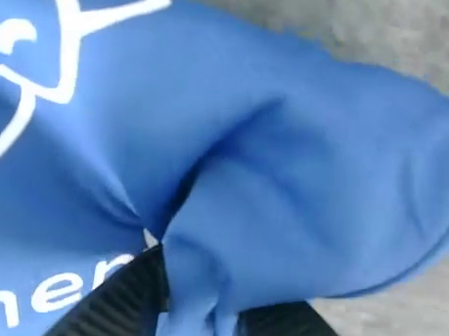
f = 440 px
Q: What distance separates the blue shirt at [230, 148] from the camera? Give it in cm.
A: I'd say 10.9cm.
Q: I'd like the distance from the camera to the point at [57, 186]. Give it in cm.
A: The point at [57, 186] sits about 12.2cm away.
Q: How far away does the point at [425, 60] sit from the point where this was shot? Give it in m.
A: It's about 0.103m away.
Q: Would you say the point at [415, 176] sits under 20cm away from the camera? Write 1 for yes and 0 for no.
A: 1
